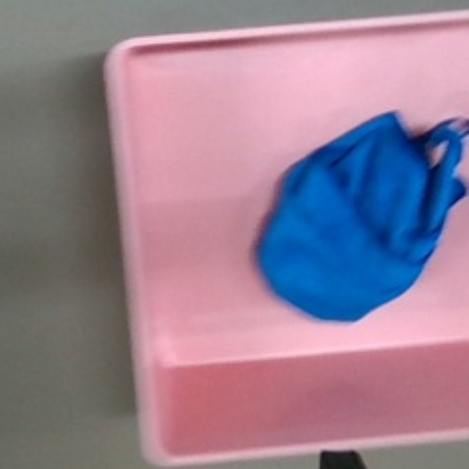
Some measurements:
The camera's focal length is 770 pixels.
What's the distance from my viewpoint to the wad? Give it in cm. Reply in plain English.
Roughly 48.4 cm.
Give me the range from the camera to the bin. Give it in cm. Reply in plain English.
Close to 42.1 cm.
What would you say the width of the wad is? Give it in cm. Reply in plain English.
Looks like 9.7 cm.
